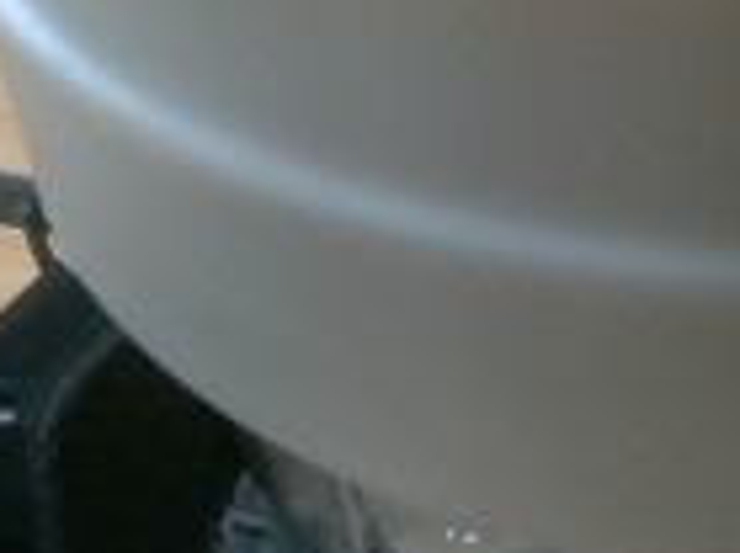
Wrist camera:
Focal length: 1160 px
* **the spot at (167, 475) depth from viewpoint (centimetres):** 9
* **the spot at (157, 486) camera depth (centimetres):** 8
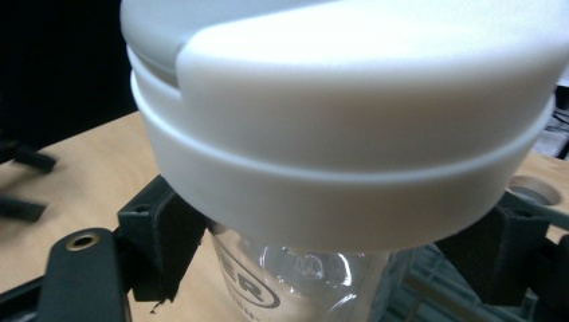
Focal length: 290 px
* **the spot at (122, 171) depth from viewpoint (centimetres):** 39
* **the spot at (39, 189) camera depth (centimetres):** 36
